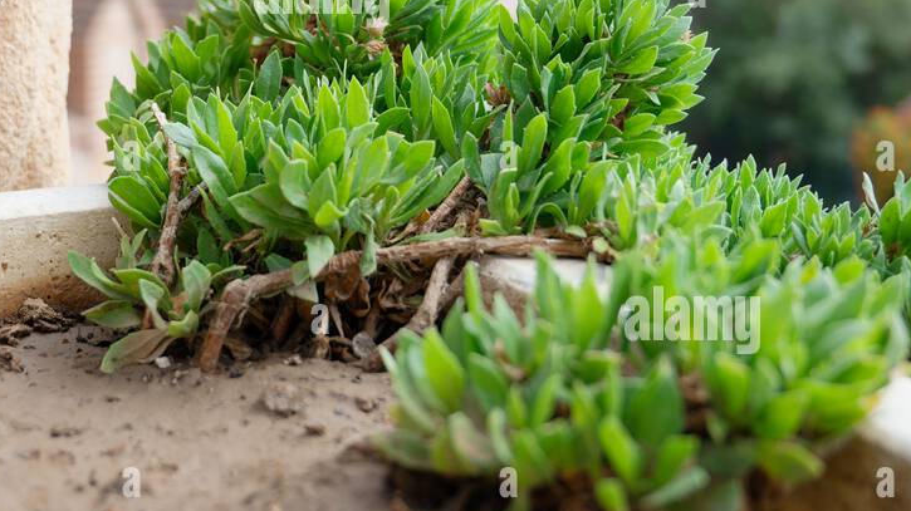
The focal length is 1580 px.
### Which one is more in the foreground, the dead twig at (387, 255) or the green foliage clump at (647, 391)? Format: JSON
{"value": "green foliage clump"}

